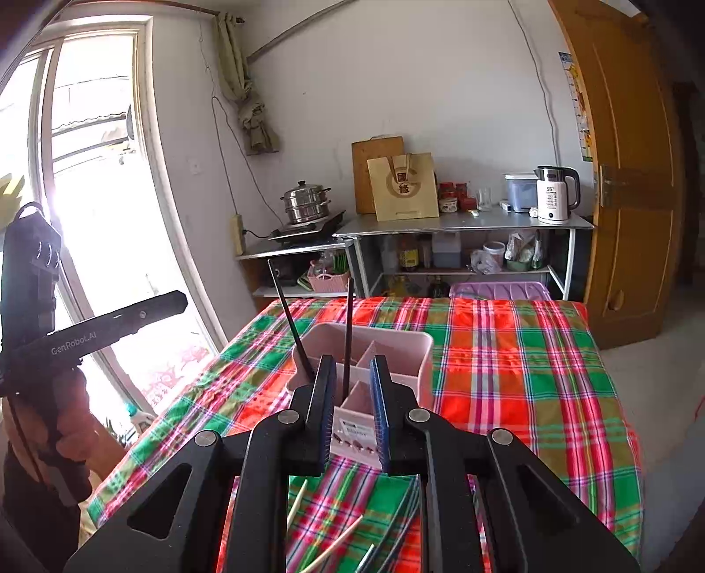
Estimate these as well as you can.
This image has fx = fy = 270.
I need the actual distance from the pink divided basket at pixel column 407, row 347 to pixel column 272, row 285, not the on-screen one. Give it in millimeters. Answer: 1438 millimeters
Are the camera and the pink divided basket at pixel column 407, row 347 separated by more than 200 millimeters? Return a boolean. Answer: true
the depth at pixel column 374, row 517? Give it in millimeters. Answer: 218 millimeters
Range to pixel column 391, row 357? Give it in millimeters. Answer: 309 millimeters
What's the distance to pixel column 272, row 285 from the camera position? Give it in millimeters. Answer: 1620 millimeters
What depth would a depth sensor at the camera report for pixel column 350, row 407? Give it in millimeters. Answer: 270 millimeters
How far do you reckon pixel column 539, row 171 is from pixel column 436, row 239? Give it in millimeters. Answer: 678 millimeters
